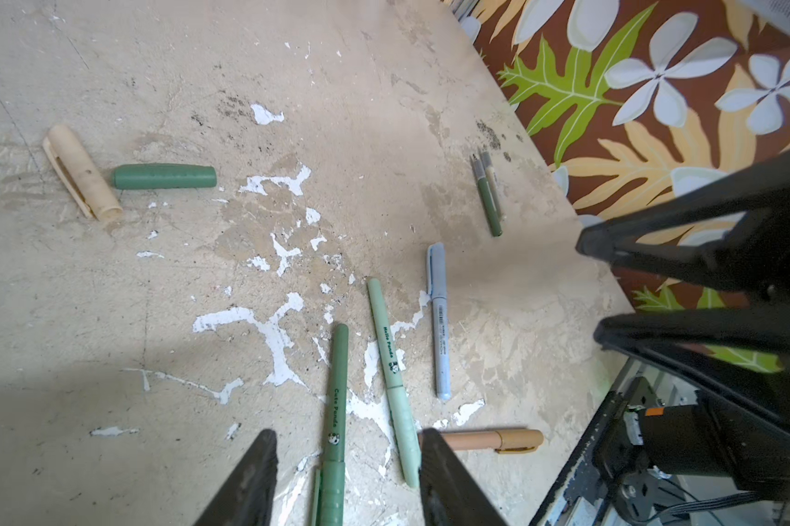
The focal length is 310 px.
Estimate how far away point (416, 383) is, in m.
0.24
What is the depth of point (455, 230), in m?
0.35
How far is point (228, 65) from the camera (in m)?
0.27
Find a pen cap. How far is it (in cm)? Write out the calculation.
Location: (435, 251)
Endpoints: (435, 244), (437, 298)
Apparent size = sqrt((437 - 435)**2 + (298 - 244)**2) = 54 px
True size ~ 5.2 cm
Distance = focal length * true size / apparent size = 310 * 5.2 / 54 = 29.9 cm
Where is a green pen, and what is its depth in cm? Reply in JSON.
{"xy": [398, 403], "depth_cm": 21.8}
